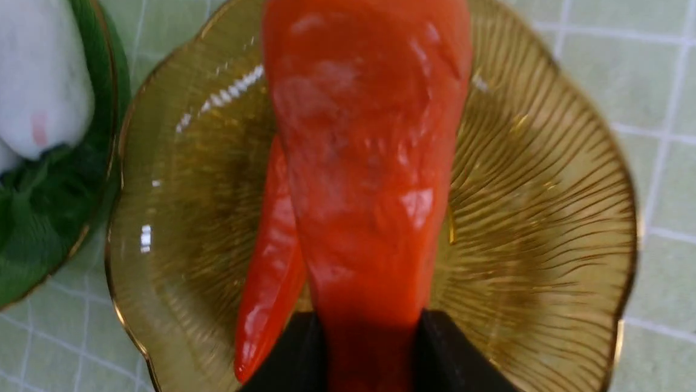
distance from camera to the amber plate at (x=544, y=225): 9.0 inches
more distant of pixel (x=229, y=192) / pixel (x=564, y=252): pixel (x=229, y=192)
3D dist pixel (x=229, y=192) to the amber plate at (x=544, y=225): 6.3 inches
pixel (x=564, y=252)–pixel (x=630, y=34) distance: 3.7 inches
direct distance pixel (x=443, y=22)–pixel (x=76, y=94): 10.8 inches
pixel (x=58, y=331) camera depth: 13.7 inches
